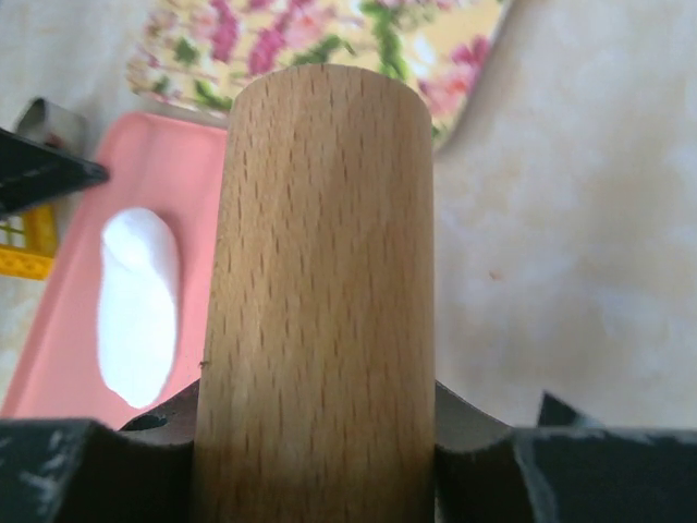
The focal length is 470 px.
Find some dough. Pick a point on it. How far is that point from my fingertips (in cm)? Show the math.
Where the fingertips would meet: at (323, 329), depth ≈ 14.9 cm
Dough: at (137, 300), depth ≈ 32.0 cm
Ahead = object depth − fingertip depth = 32.0 − 14.9 = 17.1 cm
Right of the fingertips ≈ -13.1 cm
Down from the fingertips ≈ 0.4 cm
Total distance = √(ahead² + right² + down²) = √(17.1² + (-13.1)² + 0.4²) = 21.5 cm
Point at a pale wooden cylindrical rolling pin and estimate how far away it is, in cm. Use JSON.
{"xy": [340, 239], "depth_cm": 6.7}
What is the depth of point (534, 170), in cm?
20.4
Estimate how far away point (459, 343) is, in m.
0.206
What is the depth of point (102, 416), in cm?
32.8
